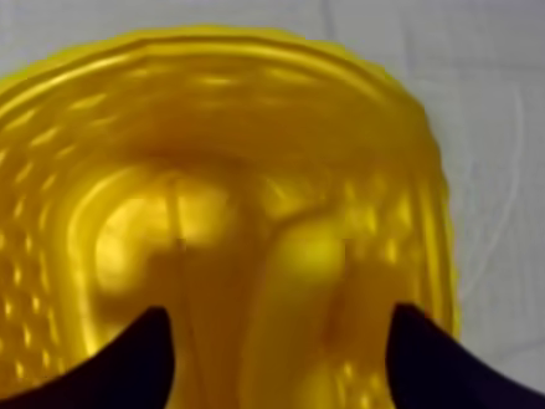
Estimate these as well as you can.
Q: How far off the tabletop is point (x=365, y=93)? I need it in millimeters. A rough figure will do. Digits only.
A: 93
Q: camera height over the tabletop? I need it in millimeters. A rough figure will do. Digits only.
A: 245
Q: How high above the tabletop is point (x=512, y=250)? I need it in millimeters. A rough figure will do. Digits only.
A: 0
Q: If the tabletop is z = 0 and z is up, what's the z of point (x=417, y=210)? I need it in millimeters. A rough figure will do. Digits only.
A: 89
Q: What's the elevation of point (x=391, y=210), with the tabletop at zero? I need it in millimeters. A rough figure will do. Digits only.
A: 74
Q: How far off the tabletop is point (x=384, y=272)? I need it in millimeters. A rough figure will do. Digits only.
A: 62
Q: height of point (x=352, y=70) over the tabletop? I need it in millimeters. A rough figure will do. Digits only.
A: 97
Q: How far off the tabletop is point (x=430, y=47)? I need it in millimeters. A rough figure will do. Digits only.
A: 0
